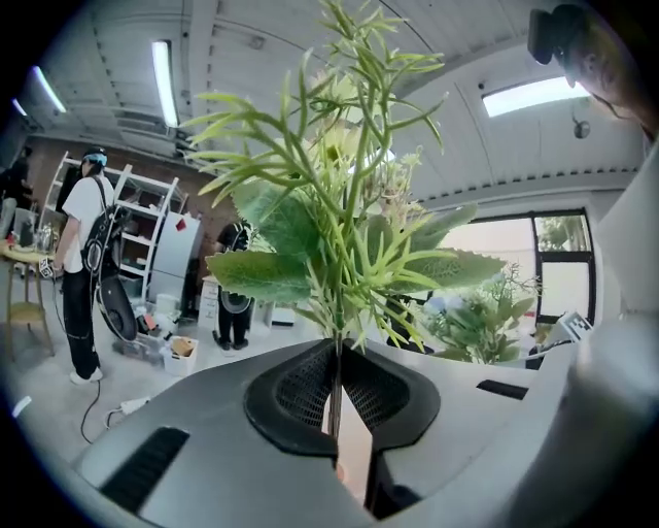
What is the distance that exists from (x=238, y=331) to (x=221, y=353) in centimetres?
53.3

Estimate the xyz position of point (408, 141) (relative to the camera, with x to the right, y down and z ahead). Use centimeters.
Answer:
(92.5, -151.3, 152.4)

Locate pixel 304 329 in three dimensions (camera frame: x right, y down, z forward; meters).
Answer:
(-0.556, 1.253, 2.823)

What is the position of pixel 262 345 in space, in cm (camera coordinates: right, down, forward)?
(-103.4, 118.9, 199.3)

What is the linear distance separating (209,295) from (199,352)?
0.875 m

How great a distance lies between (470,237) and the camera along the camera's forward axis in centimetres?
231.1

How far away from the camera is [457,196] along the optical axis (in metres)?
2.090

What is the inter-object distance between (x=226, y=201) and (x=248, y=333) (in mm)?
2420

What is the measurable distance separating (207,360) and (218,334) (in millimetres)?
577

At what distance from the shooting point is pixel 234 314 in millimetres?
2008

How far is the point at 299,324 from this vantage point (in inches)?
120.32

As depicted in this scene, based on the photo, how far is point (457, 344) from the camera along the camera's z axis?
172 millimetres

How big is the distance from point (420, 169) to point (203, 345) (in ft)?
12.384

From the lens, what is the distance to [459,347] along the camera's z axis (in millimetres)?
171

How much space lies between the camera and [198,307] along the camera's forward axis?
2138 mm

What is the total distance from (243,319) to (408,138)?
10.920 ft

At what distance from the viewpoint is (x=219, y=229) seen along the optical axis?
2.446 metres

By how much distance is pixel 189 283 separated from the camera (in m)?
1.879
